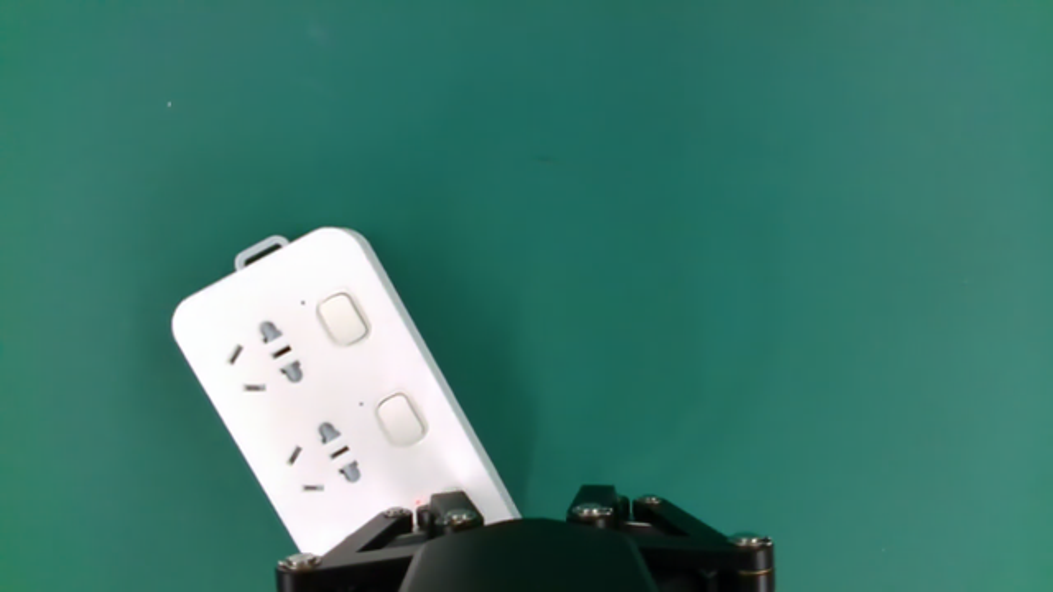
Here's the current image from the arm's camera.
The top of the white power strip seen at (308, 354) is 2.8 centimetres above the table.
